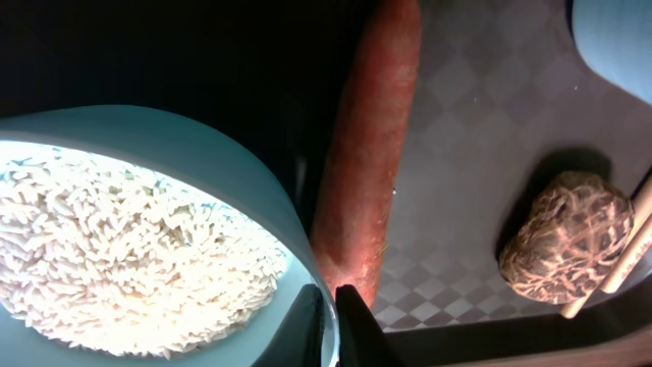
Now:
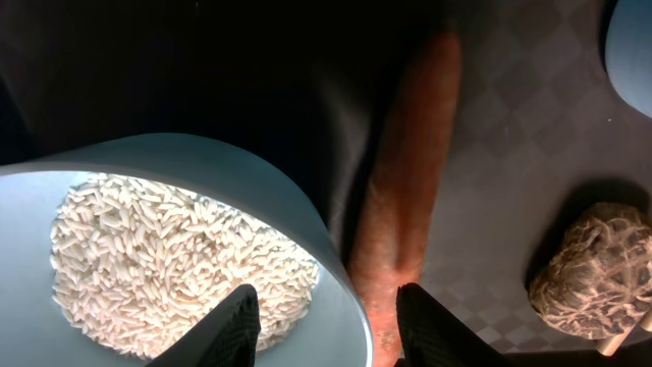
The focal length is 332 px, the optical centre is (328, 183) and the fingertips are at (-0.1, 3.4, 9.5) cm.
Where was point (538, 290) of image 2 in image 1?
[507, 260]
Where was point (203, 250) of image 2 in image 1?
[161, 239]
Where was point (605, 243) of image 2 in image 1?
[570, 211]
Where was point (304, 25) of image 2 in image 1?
out of view
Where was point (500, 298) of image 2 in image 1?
[472, 269]
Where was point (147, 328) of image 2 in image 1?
[97, 323]
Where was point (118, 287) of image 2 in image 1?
[66, 280]
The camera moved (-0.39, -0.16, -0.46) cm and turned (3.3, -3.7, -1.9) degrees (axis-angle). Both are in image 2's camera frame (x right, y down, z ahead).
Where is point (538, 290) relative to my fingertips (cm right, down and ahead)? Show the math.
Same point in image 1: (507, 260)
Lens distortion: small
Without the rotation = (507, 260) rotated by (-3.3, 3.7, 1.9) degrees = (536, 290)
Shift in x = 536 - 538 = -2 px, too small to triangulate
Estimated depth ~ 12.9 cm
Right of the camera = (x - centre x) * depth / focal length = (538 - 328) * 12.9 / 332 = 8.2 cm
Down from the camera = (y - centre y) * depth / focal length = (290 - 183) * 12.9 / 332 = 4.2 cm
From the fingertips = (right, down, depth) - fingertips = (8.2, 4.2, 12.9) - (-0.1, 3.4, 9.5) = (8.3, 0.8, 3.4) cm
Between the fingers? no
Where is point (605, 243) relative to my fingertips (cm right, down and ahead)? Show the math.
Same point in image 1: (570, 211)
Lens distortion: small
Without the rotation = (570, 211) rotated by (-3.3, 3.7, 1.9) degrees = (605, 241)
Shift in y = 241 - 243 = -2 px, too small to triangulate
Estimated depth ~ 10.8 cm
Right of the camera ~ 9.2 cm
Down from the camera ~ 2.0 cm
From the fingertips = (right, down, depth) - fingertips = (9.2, 2.0, 10.8) - (-0.1, 3.4, 9.5) = (9.3, -1.4, 1.3) cm
Between the fingers? no
